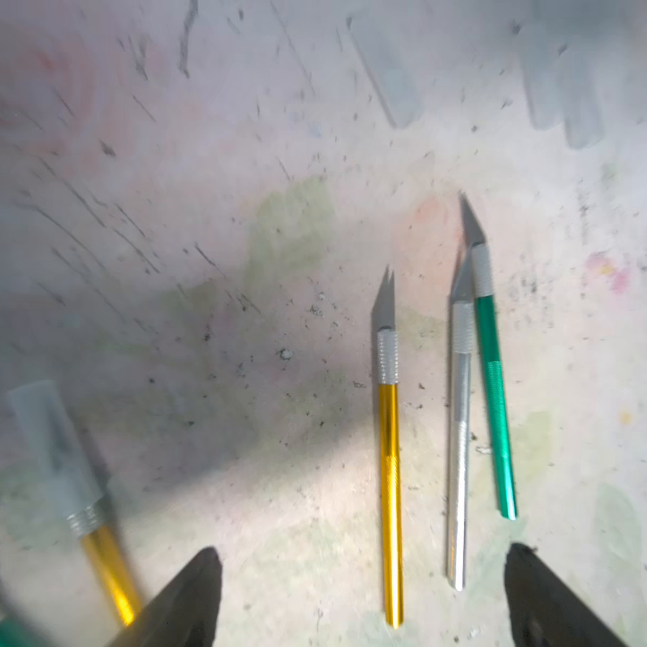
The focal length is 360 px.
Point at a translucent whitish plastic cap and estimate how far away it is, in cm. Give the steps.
Pixel: (48, 429)
Opposite edges: (28, 384), (82, 510)
Span in pixels = sqrt((82 - 28)^2 + (510 - 384)^2) = 137 px
Actual span: about 4.1 cm
Depth = focal length * actual span / span in pixels = 360 * 4.1 / 137 = 10.8 cm
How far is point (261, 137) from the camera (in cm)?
13.0
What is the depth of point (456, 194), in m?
0.152
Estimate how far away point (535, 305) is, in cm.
16.5
